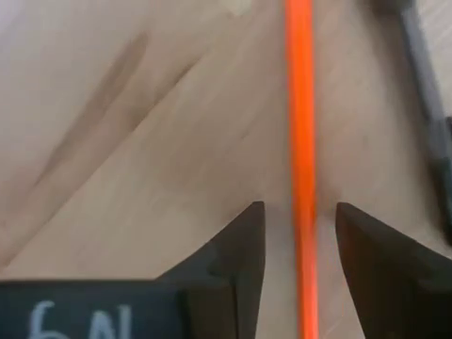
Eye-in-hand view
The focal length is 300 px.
[request] Project the centers of the dark pen at (x=441, y=141) and the orange pencil at (x=300, y=112) onto the image's horizontal axis. Which end of the resulting interval, right or left, comes from the orange pencil at (x=300, y=112)?
A) left B) right
[reply] A
[request] If this photo were rotated 180 degrees, would the orange pencil at (x=300, y=112) end up to the right or left of the dark pen at (x=441, y=141)?
A) right B) left
[reply] A
